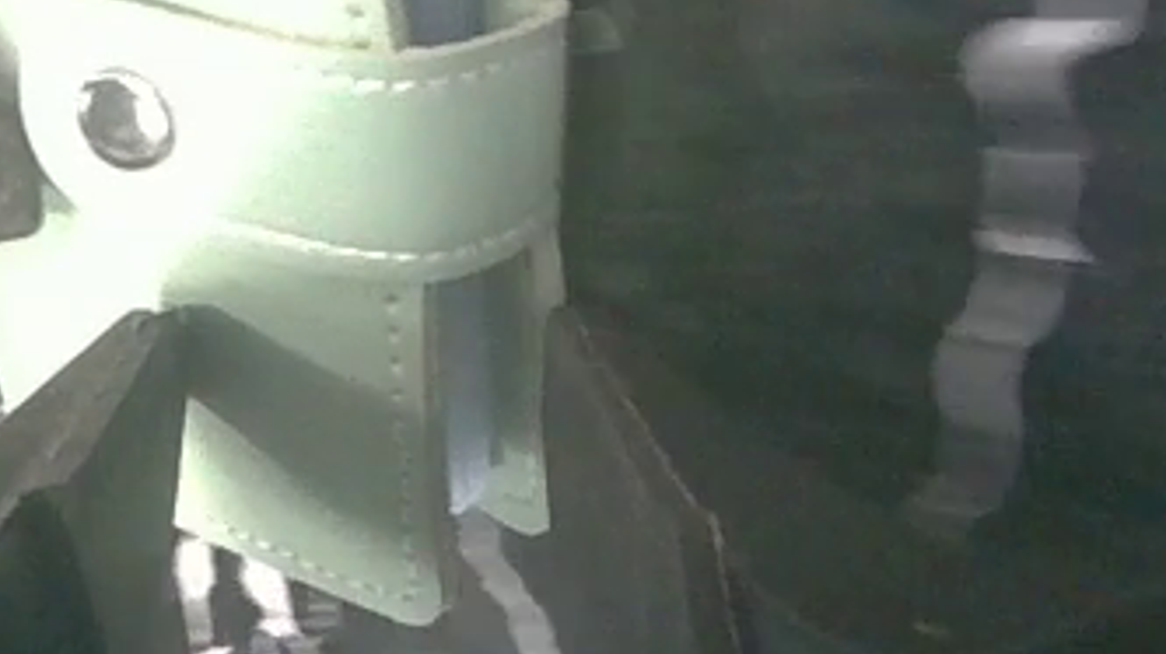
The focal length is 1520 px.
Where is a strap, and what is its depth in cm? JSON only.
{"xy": [365, 148], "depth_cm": 12.7}
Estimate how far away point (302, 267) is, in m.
0.136
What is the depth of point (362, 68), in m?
0.124
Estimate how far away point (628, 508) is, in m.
0.104
